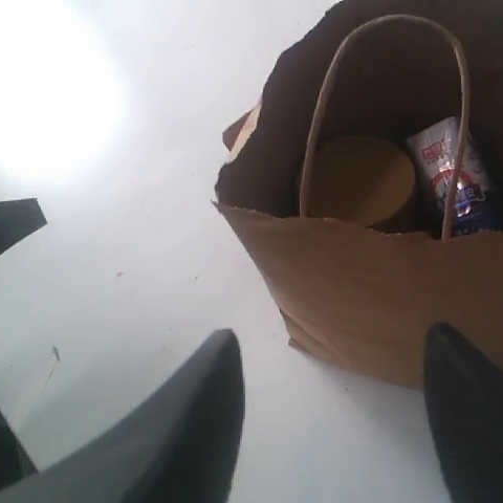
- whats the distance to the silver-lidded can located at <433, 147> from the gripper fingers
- ~30.7 centimetres
